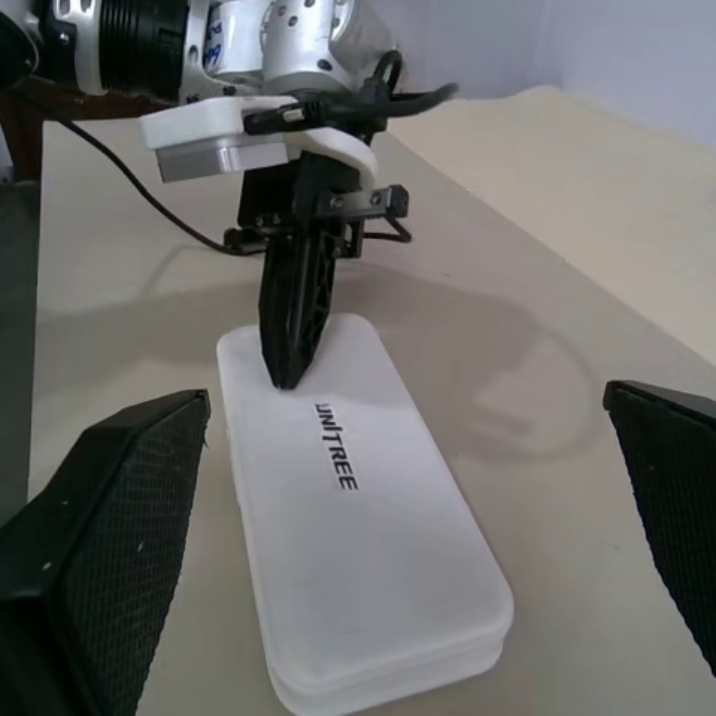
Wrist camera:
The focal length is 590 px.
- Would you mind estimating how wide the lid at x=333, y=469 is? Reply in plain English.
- Side to side, the width of the lid at x=333, y=469 is about 8.6 centimetres.
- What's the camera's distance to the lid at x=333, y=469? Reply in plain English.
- The lid at x=333, y=469 appears at a camera distance of 24.5 centimetres.
